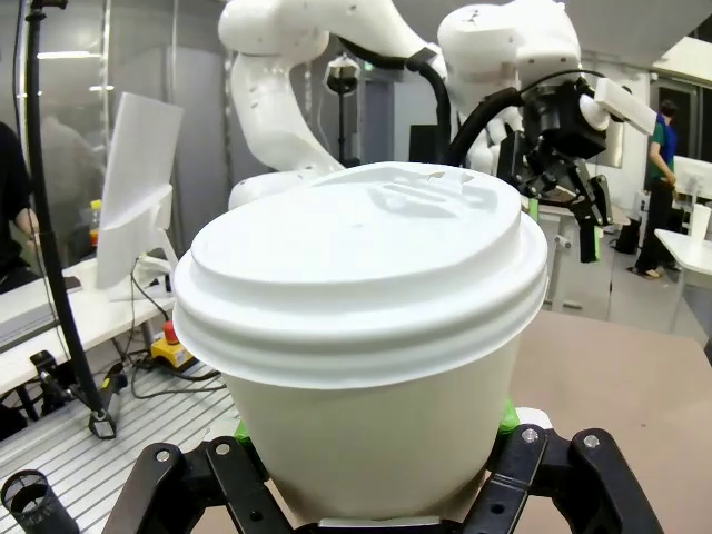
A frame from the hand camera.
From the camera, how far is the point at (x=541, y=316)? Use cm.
72.4 centimeters
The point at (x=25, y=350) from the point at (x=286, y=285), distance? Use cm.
88.7 centimeters
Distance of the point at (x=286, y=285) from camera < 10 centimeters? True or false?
true
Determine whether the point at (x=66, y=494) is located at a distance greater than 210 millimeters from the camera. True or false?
true
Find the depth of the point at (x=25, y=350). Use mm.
625 millimeters
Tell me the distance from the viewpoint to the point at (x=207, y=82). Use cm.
319.2 centimeters
